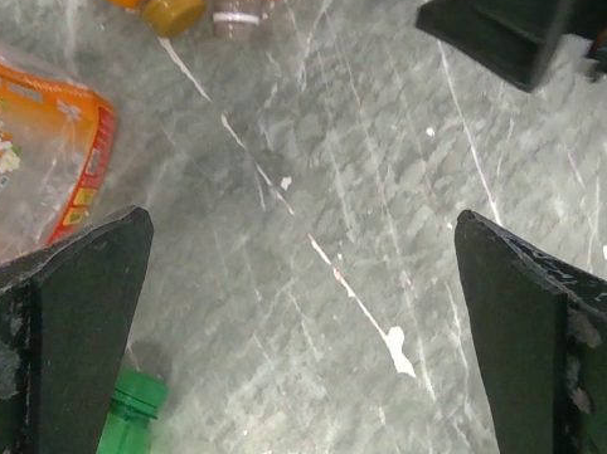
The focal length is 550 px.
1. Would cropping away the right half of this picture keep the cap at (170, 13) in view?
yes
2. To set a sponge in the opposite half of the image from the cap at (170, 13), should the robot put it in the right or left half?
right
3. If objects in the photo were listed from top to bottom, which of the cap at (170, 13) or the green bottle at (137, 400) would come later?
the green bottle
